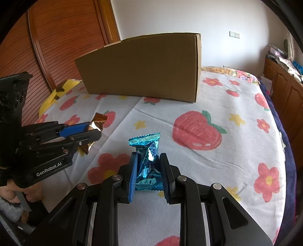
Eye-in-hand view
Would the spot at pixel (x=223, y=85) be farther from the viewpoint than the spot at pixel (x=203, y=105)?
Yes.
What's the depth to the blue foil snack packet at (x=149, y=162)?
10.8 centimeters.
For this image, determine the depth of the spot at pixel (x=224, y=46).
115.2 centimeters.
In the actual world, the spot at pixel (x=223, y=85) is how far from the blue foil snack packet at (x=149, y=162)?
26.2 centimeters.
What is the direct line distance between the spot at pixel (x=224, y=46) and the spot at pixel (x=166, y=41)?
182.9 centimeters.
